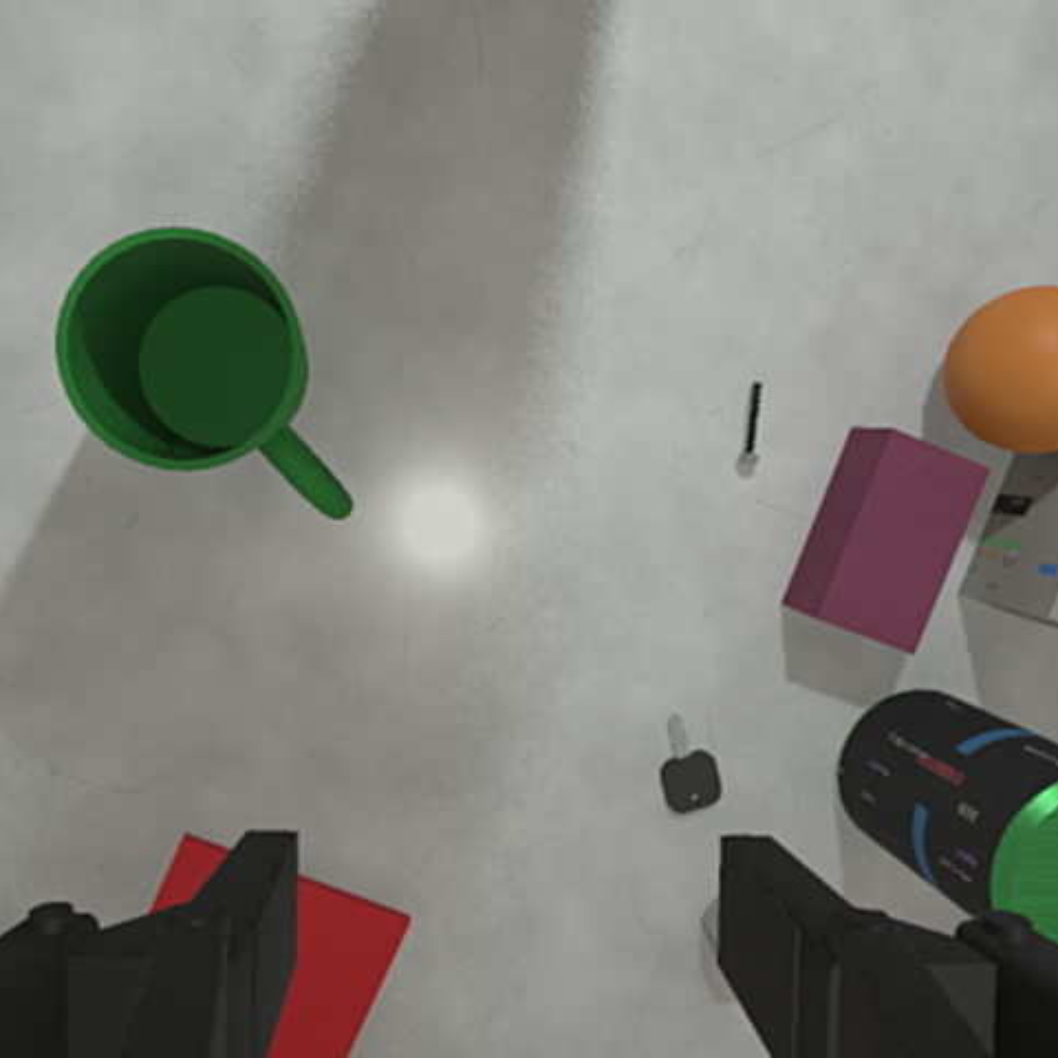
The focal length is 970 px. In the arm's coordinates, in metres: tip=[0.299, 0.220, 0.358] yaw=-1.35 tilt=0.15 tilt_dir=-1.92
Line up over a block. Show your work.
Block: at (884, 536)
Where the gripper would land: (385, 578)
Offset right in the picture: about 0.199 m
Offset up in the picture: about 0.021 m
Picture right, in the arm's axes = (cos(yaw), sin(yaw)) = (cos(-1.35), sin(-1.35)) = (0.219, -0.976)
Picture up, in the arm's axes = (-sin(yaw), cos(yaw)) = (0.976, 0.219)
Move = offset right * picture right + offset up * picture up = 0.199 * (0.219, -0.976) + 0.021 * (0.976, 0.219) = (0.064, -0.190) m
Goal = tip + move = (0.299, 0.220) + (0.064, -0.190) = (0.363, 0.030) m
Distance to move = sqrt(0.064^2 + (-0.190)^2) = 0.200 m
Already lined up (within 0.02 m)? 0.200 >= 0.02, so no
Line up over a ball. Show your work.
Ball: at (1039, 369)
Where the gripper would land: (385, 578)
Offset right in the picture: about 0.238 m
Offset up in the picture: about 0.088 m
Picture right, in the arm's axes = (cos(yaw), sin(yaw)) = (cos(-1.35), sin(-1.35)) = (0.219, -0.976)
Picture up, in the arm's axes = (-sin(yaw), cos(yaw)) = (0.976, 0.219)
Move = offset right * picture right + offset up * picture up = 0.238 * (0.219, -0.976) + 0.088 * (0.976, 0.219) = (0.138, -0.213) m
Goal = tip + move = (0.299, 0.220) + (0.138, -0.213) = (0.437, 0.007) m
Distance to move = sqrt(0.138^2 + (-0.213)^2) = 0.254 m
Already lined up (within 0.02 m)? 0.254 >= 0.02, so no
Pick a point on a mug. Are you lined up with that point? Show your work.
Mug: at (190, 358)
Where the gripper would land: (385, 578)
Offset right in the picture: about -0.077 m
Offset up in the picture: about 0.087 m
Picture right, in the arm's axes = (cos(yaw), sin(yaw)) = (cos(-1.35), sin(-1.35)) = (0.219, -0.976)
Picture up, in the arm's axes = (-sin(yaw), cos(yaw)) = (0.976, 0.219)
Move = offset right * picture right + offset up * picture up = -0.077 * (0.219, -0.976) + 0.087 * (0.976, 0.219) = (0.068, 0.094) m
Goal = tip + move = (0.299, 0.220) + (0.068, 0.094) = (0.367, 0.314) m
Distance to move = sqrt(0.068^2 + 0.094^2) = 0.116 m
Lined up (within 0.02 m)? 0.116 >= 0.02, so no
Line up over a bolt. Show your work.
Bolt: at (752, 426)
Where the gripper would land: (385, 578)
Offset right in the picture: about 0.153 m
Offset up in the picture: about 0.064 m
Picture right, in the arm's axes = (cos(yaw), sin(yaw)) = (cos(-1.35), sin(-1.35)) = (0.219, -0.976)
Picture up, in the arm's axes = (-sin(yaw), cos(yaw)) = (0.976, 0.219)
Move = offset right * picture right + offset up * picture up = 0.153 * (0.219, -0.976) + 0.064 * (0.976, 0.219) = (0.096, -0.135) m
Goal = tip + move = (0.299, 0.220) + (0.096, -0.135) = (0.395, 0.085) m
Distance to move = sqrt(0.096^2 + (-0.135)^2) = 0.166 m
Already lined up (within 0.02 m)? 0.166 >= 0.02, so no
